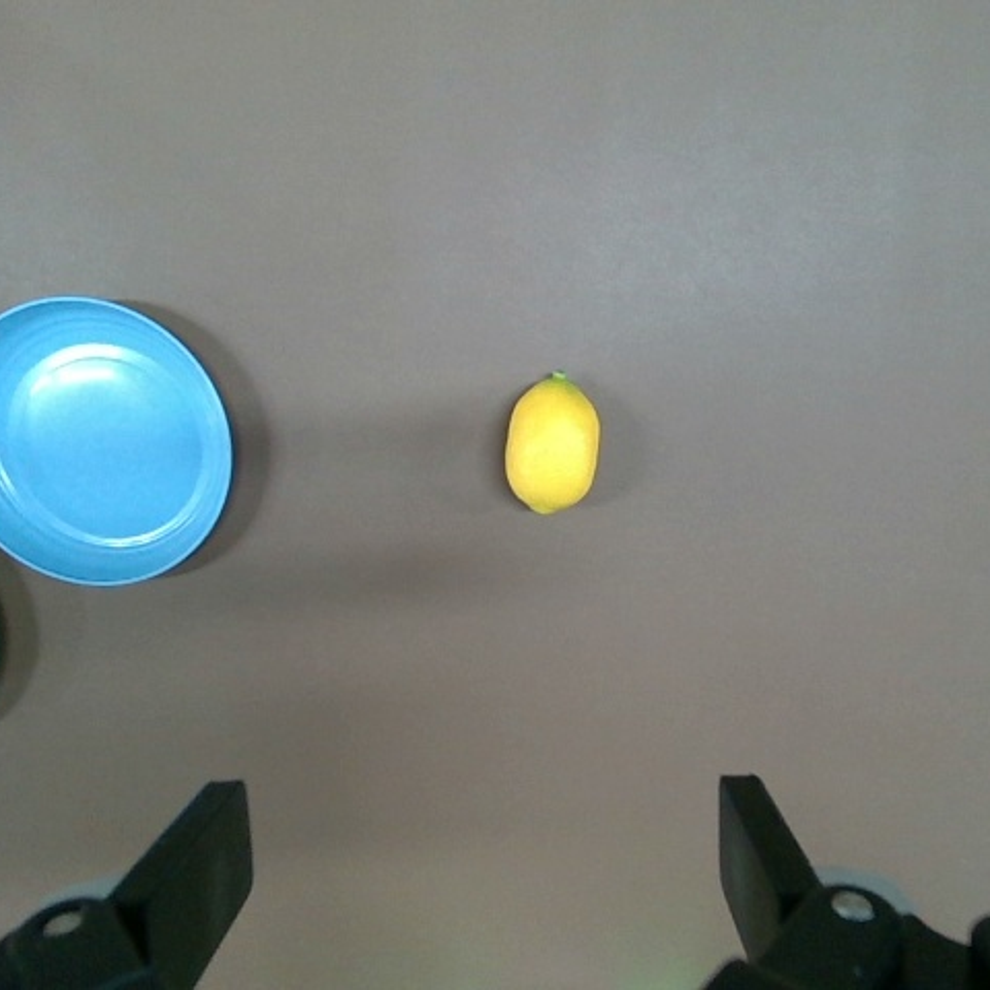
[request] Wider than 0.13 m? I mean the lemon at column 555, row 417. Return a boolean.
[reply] false
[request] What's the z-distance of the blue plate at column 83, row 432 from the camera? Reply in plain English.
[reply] The blue plate at column 83, row 432 has a depth from the camera of 55.2 cm.
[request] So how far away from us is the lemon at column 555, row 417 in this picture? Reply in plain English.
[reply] Measured from the camera, the lemon at column 555, row 417 is 50.7 cm away.
